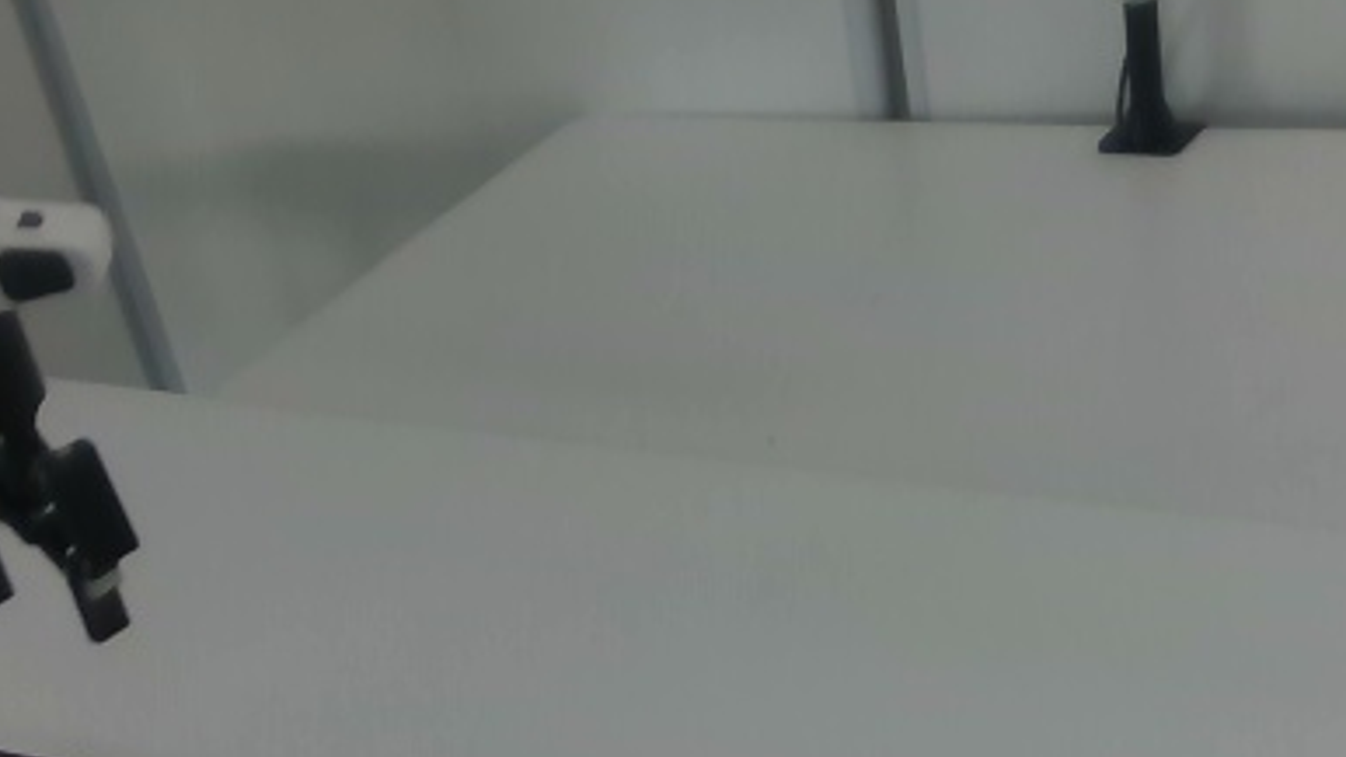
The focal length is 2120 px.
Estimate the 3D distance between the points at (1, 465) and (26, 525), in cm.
3.0
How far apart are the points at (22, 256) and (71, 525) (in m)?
0.126
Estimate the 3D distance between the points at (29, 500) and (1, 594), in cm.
10.6
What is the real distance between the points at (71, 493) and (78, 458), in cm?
1.7
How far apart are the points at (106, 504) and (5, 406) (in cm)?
6.4
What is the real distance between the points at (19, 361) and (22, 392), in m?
0.015
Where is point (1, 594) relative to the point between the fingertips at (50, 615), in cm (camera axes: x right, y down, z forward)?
-3.3, -1.0, 2.6
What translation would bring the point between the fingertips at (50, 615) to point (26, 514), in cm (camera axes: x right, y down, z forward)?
0.5, -5.0, -5.3
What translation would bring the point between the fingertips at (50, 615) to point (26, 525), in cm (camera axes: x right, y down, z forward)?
0.8, -4.4, -6.5
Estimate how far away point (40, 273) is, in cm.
95.5
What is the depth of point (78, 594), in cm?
102.0
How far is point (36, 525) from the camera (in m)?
1.007
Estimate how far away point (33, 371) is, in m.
1.002
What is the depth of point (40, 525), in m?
1.008
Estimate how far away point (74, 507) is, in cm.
98.4
